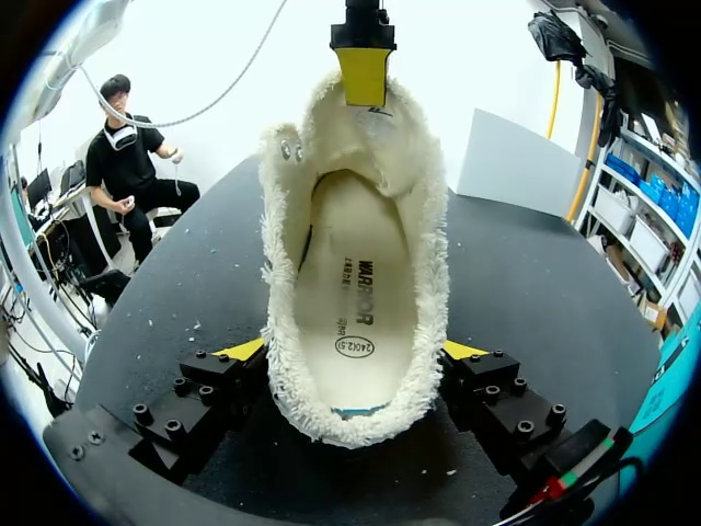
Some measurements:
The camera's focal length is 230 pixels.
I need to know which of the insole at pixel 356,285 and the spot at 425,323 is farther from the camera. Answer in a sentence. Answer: Depth comparison of the insole at pixel 356,285 and the spot at 425,323: the farther is the insole at pixel 356,285.
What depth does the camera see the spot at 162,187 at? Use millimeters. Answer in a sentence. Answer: The camera sees the spot at 162,187 at a depth of 859 mm.
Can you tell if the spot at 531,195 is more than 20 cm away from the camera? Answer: Yes.
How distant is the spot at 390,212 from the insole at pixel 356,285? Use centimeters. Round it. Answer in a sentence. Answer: Measured in 3D, the distance from the insole at pixel 356,285 to the spot at 390,212 is 5 cm.
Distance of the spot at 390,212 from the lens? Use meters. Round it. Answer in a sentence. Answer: Looking through the camera, the spot at 390,212 is about 0.14 m away.
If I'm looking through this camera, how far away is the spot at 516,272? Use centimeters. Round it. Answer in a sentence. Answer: The spot at 516,272 lies at roughly 18 cm from the camera.
